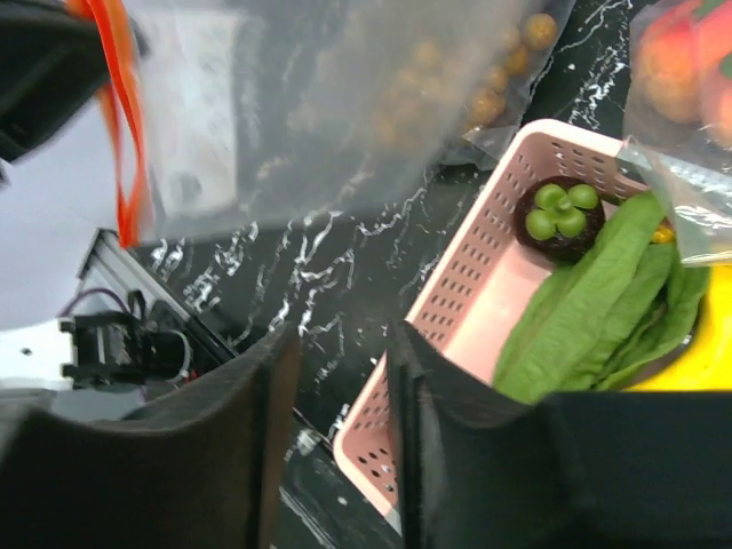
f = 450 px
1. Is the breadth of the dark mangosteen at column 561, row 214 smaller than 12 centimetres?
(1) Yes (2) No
(1) Yes
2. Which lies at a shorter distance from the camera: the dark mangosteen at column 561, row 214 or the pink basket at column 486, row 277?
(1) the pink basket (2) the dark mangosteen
(2) the dark mangosteen
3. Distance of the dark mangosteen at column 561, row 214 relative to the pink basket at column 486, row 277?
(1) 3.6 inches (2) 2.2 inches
(1) 3.6 inches
